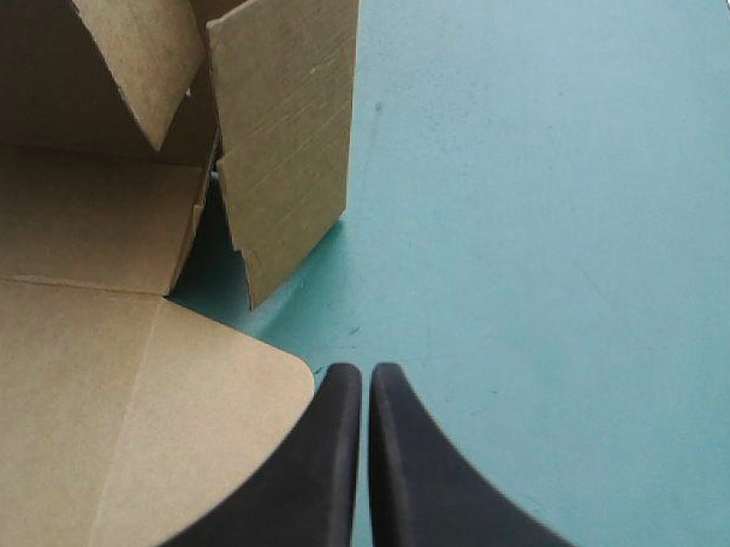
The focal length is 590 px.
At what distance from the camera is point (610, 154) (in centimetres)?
44.8

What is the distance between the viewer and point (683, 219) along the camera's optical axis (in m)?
0.425

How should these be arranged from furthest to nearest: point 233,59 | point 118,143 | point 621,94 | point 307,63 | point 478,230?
point 621,94 > point 478,230 > point 118,143 > point 307,63 > point 233,59

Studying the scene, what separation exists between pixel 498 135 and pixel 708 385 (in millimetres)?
218

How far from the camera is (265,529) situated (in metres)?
0.066

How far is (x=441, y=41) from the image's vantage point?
493 mm

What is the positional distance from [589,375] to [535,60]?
27.1 centimetres

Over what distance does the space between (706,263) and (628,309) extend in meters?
0.073

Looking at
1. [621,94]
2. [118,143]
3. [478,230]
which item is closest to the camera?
[118,143]

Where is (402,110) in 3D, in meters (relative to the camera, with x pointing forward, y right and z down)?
(0.452, 0.029, -0.126)

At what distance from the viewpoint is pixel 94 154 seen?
0.359 meters

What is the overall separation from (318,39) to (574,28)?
0.355m

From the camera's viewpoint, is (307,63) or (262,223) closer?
(307,63)

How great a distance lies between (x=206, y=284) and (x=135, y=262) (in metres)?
0.049

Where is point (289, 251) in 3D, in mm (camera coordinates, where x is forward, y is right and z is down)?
(358, -46, -13)

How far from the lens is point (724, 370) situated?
37.2 cm

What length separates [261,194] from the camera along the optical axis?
0.281 meters

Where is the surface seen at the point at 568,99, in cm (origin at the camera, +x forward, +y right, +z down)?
(47.3, 16.2, -13.9)

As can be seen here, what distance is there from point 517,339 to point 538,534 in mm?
310

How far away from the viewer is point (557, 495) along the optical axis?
1.074ft

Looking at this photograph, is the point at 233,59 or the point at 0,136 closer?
the point at 233,59

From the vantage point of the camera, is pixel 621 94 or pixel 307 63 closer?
pixel 307 63

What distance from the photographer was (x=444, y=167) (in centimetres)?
42.8
